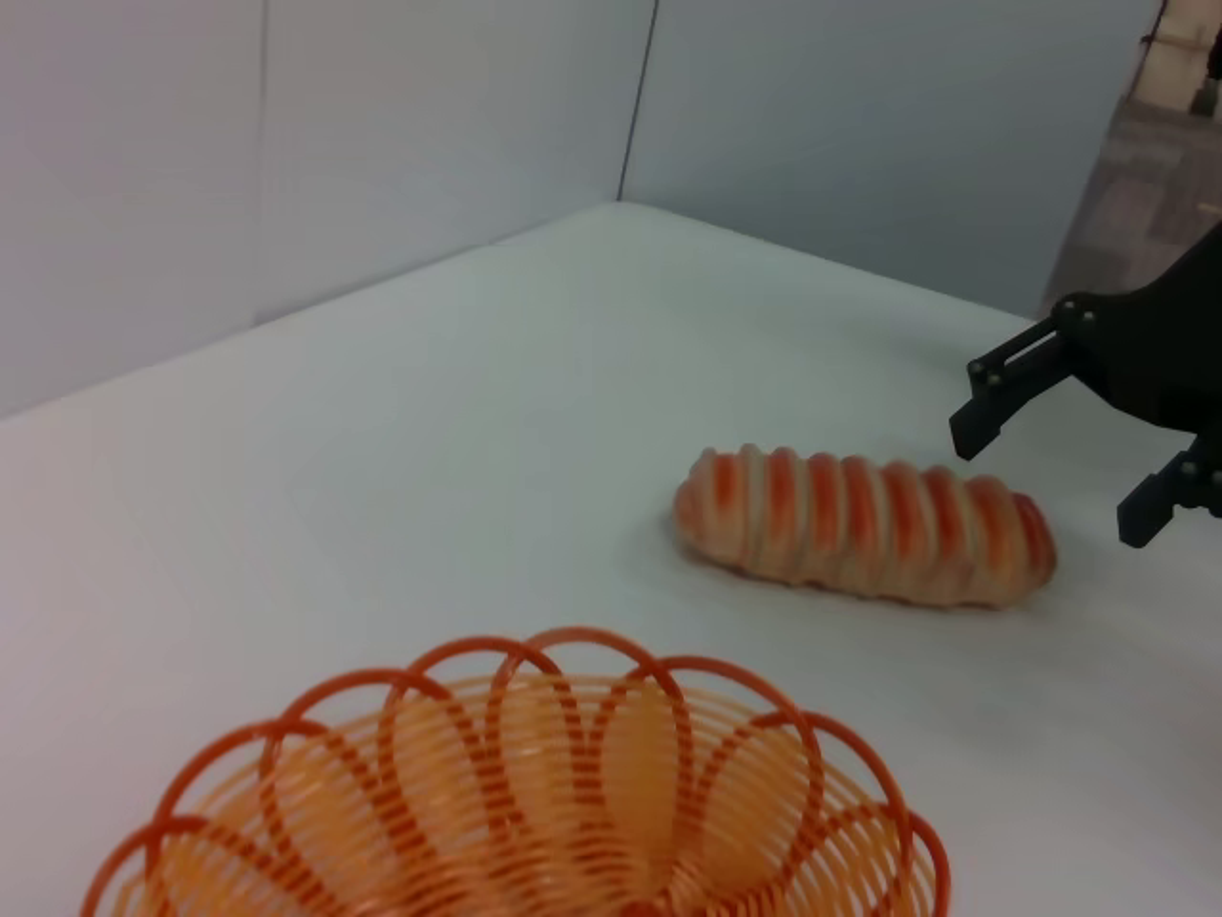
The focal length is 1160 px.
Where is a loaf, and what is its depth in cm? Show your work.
Pixel: (871, 526)
Edge pixels: (675, 503), (1057, 553)
Span in pixels = √((1057 − 675)² + (553 − 503)²) = 385 px
Physical span ≈ 14.5 cm
Distance from the camera = focal length × physical span / span in pixels = 1160 × 14.5 / 385 = 43.7 cm
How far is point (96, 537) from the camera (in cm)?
40.2
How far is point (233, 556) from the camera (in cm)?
40.3
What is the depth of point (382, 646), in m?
0.377
